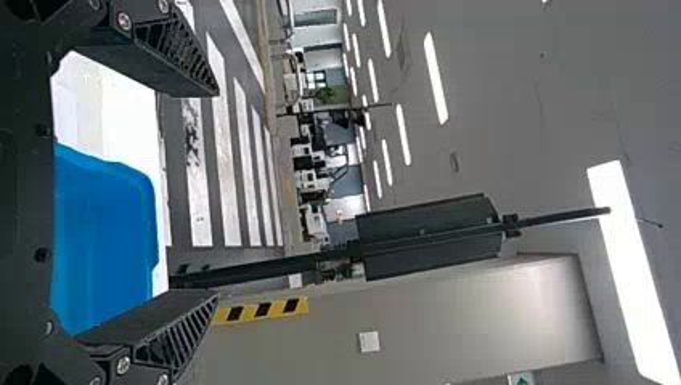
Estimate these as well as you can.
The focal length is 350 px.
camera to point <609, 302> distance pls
217.7 centimeters
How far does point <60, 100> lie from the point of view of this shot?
42.7 centimeters
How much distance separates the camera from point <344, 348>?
229.9 centimeters
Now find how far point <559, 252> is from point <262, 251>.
354.4 centimeters
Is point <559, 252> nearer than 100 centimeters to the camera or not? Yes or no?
no
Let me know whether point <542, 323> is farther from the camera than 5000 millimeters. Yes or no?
no
